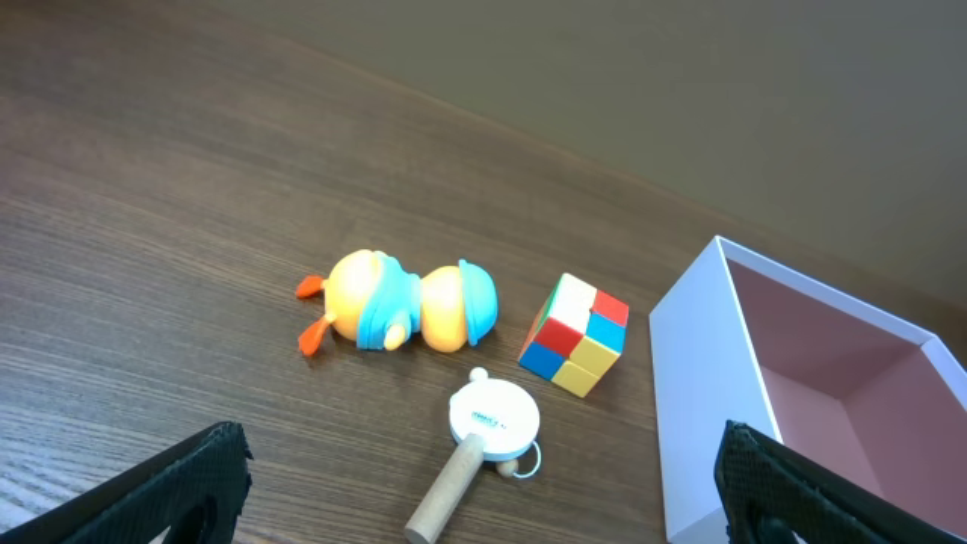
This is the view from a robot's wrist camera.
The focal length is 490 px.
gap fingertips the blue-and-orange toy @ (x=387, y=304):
7.2 inches
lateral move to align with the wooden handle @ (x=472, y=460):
0.2 inches to the left
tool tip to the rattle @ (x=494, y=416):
7.1 inches
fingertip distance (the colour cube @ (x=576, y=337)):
8.2 inches
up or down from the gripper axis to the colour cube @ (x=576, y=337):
down
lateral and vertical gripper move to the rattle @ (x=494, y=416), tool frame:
0.3 inches to the right, 4.6 inches down
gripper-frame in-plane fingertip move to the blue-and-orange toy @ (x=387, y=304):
2.1 inches to the left, 2.5 inches down
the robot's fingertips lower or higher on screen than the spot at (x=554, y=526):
higher
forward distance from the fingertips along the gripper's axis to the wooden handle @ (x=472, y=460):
4.3 inches
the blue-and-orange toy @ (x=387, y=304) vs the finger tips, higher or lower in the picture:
higher
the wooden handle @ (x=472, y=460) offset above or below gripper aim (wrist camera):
4.8 inches down
